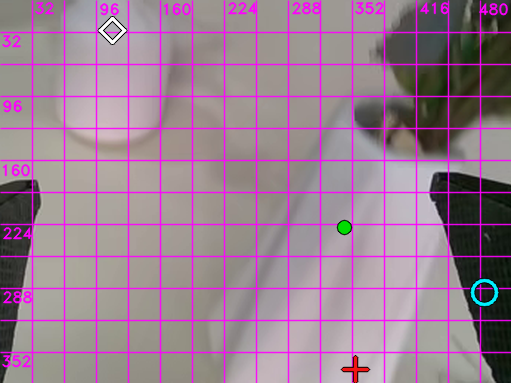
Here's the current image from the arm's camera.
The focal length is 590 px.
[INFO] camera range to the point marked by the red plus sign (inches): 8
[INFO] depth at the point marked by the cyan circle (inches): 4
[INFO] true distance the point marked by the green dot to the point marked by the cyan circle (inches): 4
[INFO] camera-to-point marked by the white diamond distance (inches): 11
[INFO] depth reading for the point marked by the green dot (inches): 7
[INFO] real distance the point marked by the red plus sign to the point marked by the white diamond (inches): 8
